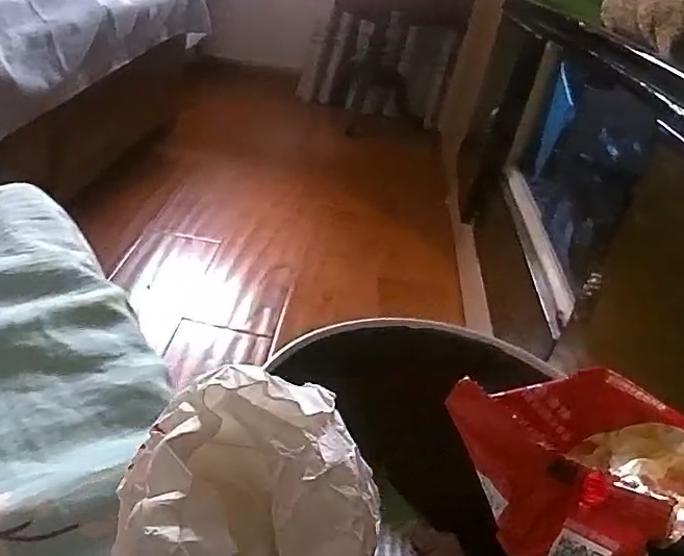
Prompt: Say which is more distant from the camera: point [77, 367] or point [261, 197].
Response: Point [261, 197]

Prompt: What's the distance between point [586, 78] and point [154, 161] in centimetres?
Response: ~112 cm

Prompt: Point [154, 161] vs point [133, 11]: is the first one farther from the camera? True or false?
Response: True

